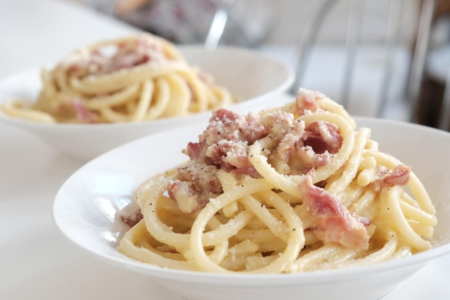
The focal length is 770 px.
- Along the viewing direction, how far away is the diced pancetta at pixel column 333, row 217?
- 29.9 centimetres
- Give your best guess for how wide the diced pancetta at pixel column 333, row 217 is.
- 1.6 centimetres
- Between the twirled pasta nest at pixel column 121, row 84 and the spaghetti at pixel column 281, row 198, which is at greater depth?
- the twirled pasta nest
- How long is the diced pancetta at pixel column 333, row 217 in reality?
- 3.5 centimetres
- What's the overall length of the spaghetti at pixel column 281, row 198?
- 12.5 centimetres
